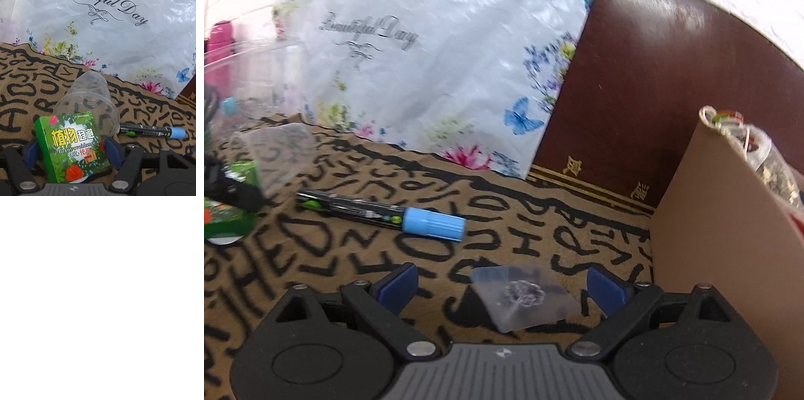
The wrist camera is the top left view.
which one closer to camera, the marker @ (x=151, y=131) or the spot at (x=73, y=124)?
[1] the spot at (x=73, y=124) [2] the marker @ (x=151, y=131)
[1] the spot at (x=73, y=124)
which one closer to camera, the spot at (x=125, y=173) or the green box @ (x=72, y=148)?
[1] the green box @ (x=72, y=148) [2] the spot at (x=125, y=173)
[2] the spot at (x=125, y=173)
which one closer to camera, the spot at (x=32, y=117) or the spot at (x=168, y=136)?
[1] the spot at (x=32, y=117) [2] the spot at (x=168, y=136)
[1] the spot at (x=32, y=117)
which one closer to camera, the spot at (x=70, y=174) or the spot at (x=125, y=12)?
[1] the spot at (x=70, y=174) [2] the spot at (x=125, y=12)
[1] the spot at (x=70, y=174)
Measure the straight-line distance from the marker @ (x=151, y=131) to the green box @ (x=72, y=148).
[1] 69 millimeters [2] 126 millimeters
[2] 126 millimeters
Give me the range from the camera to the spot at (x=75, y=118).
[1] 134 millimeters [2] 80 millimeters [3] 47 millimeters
[1] 134 millimeters
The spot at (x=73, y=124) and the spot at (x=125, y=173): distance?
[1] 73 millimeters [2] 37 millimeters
[1] 73 millimeters
